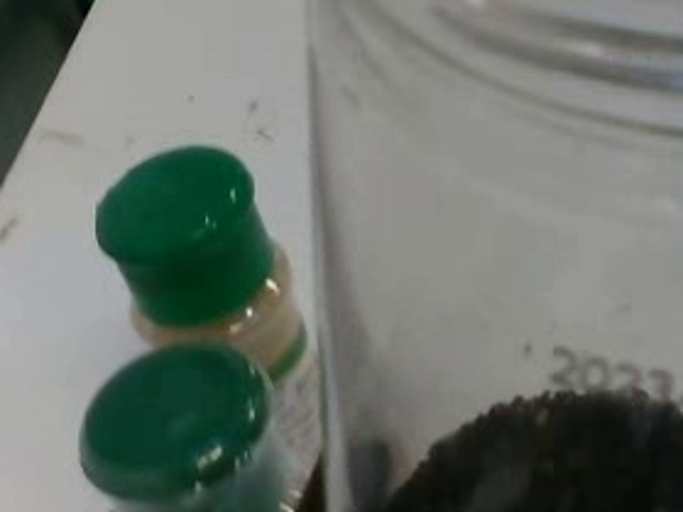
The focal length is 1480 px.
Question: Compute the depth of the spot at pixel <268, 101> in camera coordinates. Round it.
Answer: The depth is 21 in.

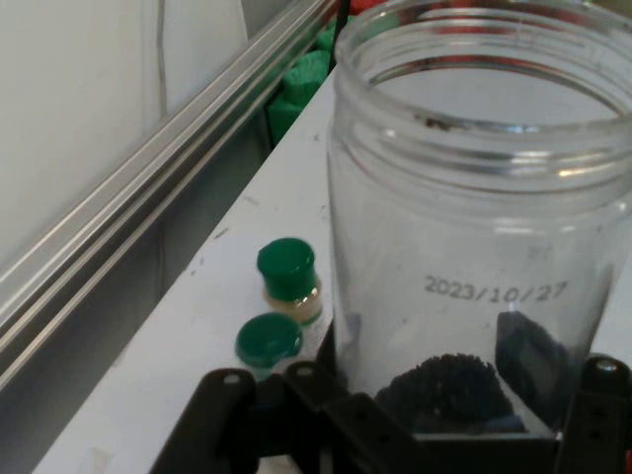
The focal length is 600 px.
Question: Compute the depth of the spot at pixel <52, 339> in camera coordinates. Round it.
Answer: The depth is 22 in.

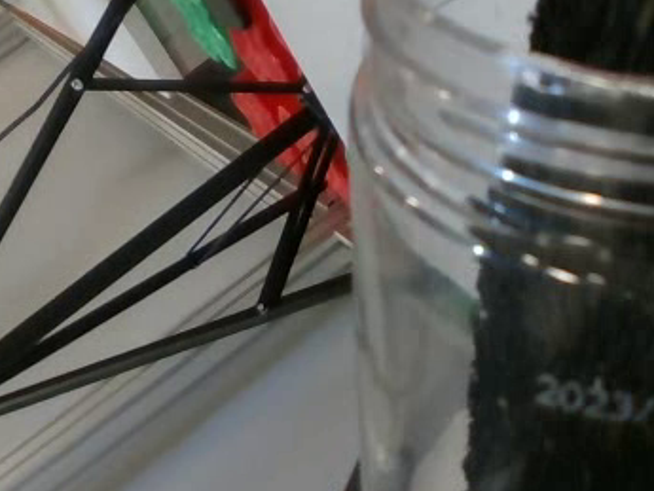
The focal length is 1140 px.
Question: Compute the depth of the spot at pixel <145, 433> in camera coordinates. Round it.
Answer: The depth is 47 in.

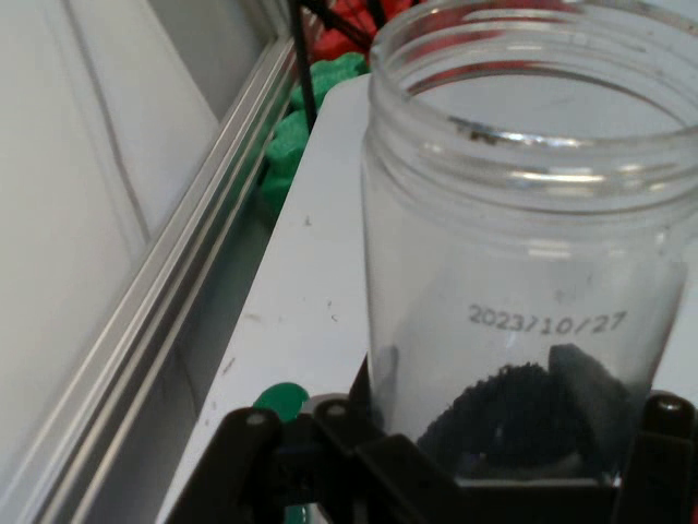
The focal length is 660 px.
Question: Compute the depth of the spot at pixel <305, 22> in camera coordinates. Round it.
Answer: The depth is 45 in.

